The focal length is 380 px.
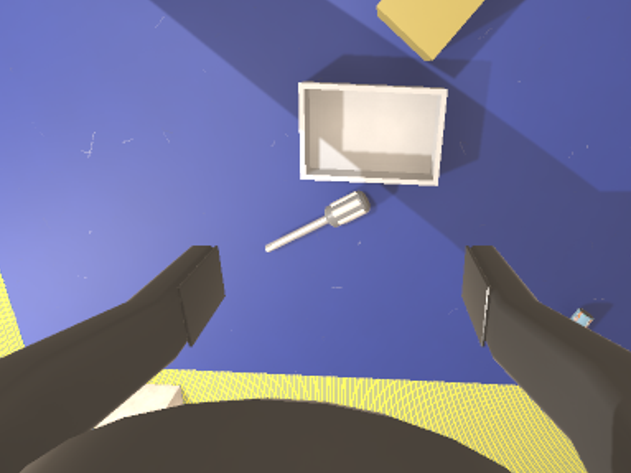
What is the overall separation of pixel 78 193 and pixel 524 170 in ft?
1.59

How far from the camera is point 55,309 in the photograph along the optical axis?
1.758 ft

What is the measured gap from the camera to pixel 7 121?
0.44 meters

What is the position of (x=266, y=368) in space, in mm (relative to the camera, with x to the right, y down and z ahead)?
(-54, 166, 524)

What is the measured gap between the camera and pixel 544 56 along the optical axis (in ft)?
1.01

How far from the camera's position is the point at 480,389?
4.259ft

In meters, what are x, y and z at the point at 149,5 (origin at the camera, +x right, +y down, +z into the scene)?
(-0.150, -0.218, 0.359)

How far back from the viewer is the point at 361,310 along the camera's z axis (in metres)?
0.46

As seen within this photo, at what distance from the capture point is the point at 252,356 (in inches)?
20.46

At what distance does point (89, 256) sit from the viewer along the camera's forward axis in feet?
1.62

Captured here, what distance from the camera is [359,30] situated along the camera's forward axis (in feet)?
1.09

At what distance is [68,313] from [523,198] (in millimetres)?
562
